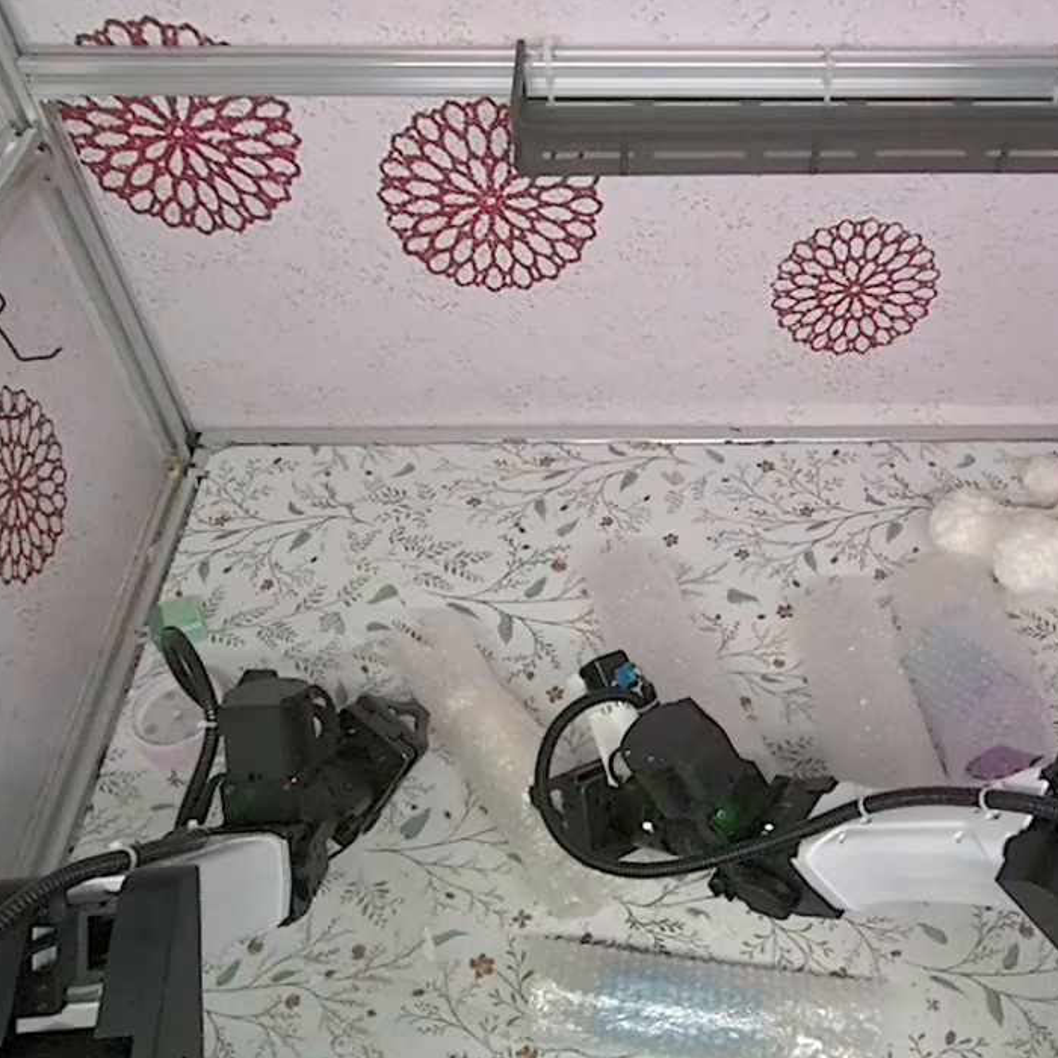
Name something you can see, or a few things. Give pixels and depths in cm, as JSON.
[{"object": "bubble wrapped purple vase", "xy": [978, 683], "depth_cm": 93.0}, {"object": "bubble wrapped item front", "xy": [832, 1025], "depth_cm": 80.3}]
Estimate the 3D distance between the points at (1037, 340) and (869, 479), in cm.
23.1
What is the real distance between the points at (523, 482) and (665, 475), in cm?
15.2
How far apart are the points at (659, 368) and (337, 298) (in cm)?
34.1
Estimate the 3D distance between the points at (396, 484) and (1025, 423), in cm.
70.2
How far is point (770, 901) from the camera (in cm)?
69.5
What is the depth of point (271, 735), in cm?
73.3
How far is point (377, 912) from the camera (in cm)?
90.2
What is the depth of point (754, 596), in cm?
110.4
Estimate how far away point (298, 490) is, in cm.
119.7
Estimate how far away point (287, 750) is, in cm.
75.3
